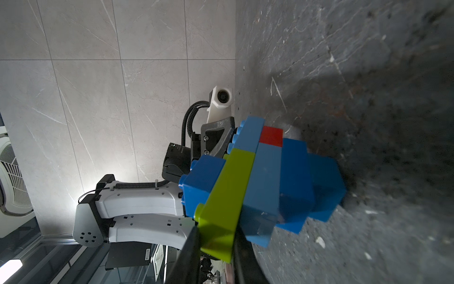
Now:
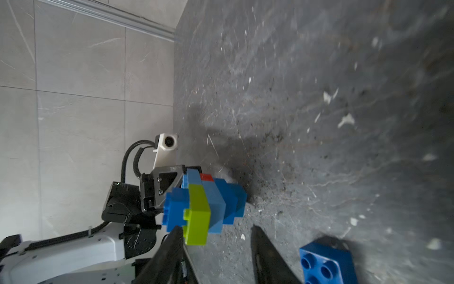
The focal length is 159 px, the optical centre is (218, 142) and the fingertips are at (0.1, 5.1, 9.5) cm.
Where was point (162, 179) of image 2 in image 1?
[209, 138]
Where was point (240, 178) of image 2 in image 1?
[325, 141]
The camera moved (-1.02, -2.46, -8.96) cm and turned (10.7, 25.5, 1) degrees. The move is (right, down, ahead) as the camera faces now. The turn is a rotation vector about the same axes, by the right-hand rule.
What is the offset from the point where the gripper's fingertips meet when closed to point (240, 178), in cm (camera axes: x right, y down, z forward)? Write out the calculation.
Match in image 1: (325, 141)
Lens distortion: small, but non-square pixels can throw off triangulation
Depth by eye ≈ 23.7 cm
Right of the camera ≈ 3.3 cm
Down from the camera ≈ 4.9 cm
From the fingertips = (right, down, depth) - fingertips = (3.3, 4.9, 23.7) - (0.1, 5.1, 9.5) = (3.2, -0.2, 14.2) cm
Between the fingers? no
